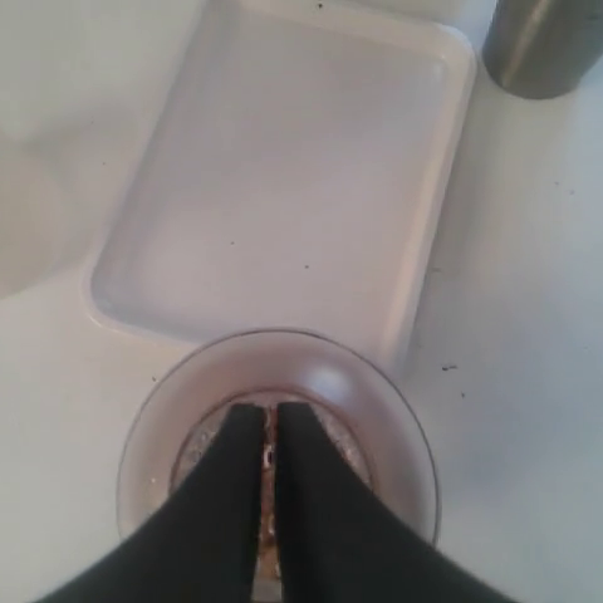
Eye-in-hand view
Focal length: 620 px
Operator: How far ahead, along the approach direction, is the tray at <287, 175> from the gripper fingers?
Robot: 258 mm
